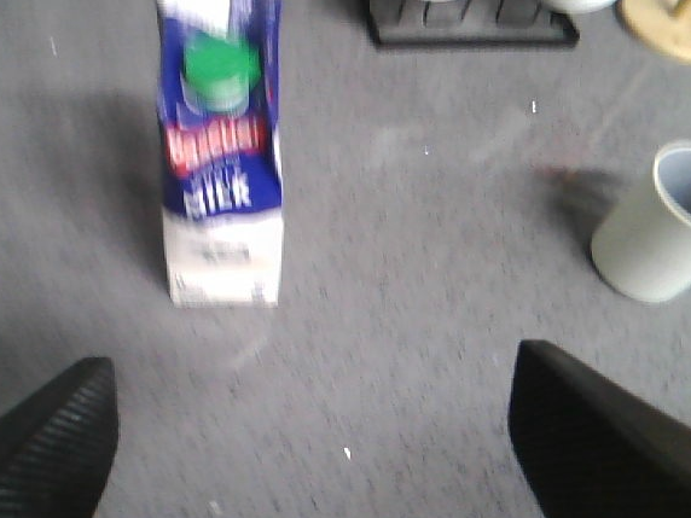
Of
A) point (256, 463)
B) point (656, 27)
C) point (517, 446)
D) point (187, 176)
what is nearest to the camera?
point (517, 446)

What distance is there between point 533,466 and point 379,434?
30.6 centimetres

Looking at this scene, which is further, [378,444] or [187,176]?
[378,444]

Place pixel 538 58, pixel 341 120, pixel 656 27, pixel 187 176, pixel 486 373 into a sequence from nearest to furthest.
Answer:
1. pixel 187 176
2. pixel 486 373
3. pixel 341 120
4. pixel 538 58
5. pixel 656 27

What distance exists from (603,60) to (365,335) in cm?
43.8

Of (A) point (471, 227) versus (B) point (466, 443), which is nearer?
(B) point (466, 443)

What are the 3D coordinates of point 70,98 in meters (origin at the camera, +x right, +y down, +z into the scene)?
(-0.239, -0.140, 0.508)

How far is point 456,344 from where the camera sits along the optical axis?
438 millimetres

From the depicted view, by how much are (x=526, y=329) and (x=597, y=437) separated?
1.267 feet

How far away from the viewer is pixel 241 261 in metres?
0.38

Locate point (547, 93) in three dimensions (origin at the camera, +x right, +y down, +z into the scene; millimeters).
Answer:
(207, -170, 608)

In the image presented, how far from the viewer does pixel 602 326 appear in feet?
1.52

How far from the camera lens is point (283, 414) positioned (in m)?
0.39

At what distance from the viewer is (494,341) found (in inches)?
17.48

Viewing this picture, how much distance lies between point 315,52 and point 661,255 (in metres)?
0.36

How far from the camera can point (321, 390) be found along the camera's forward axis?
403 millimetres

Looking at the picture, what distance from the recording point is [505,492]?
38.9 centimetres

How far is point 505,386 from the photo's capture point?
426 millimetres

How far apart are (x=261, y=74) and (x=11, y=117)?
315mm

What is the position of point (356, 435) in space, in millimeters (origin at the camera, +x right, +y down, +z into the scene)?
(7, 114, 391)

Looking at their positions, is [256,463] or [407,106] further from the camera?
[407,106]

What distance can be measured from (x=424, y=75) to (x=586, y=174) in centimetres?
18.4

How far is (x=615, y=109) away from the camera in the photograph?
0.61 m
